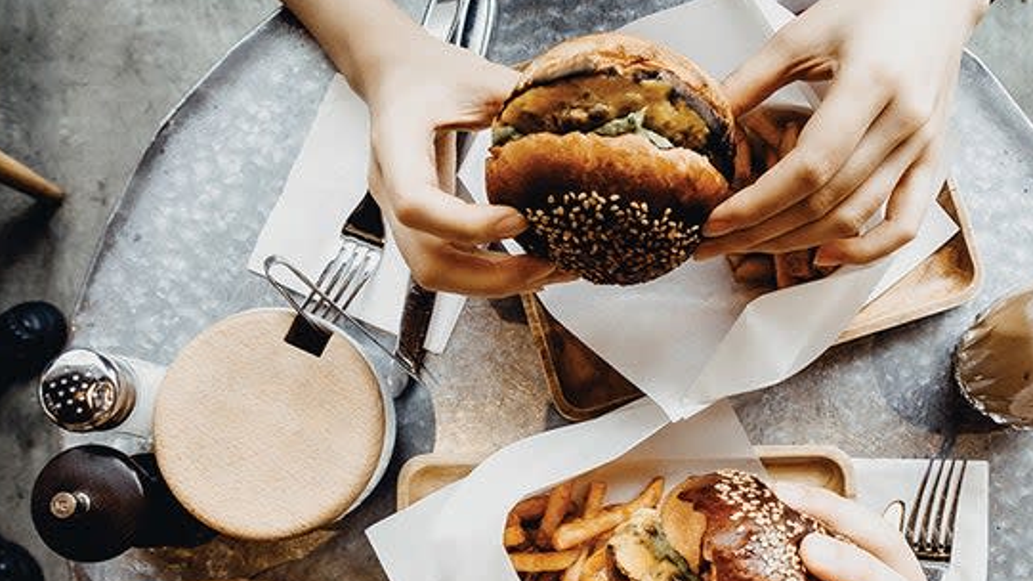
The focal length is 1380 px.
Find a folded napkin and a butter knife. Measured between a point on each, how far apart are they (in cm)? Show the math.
Folded napkin: at (329, 211), depth ~ 73.7 cm
Butter knife: at (476, 43), depth ~ 71.7 cm
Gap across the image ~ 11.6 cm
Depth gap = 73.7 - 71.7 = 2.0 cm
Total distance = sqrt(gap across the image**2 + depth gap**2) = sqrt(11.6**2 + 2.0**2) = 11.8 cm
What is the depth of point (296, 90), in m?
0.750
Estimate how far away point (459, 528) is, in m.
0.694
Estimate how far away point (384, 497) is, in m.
0.740
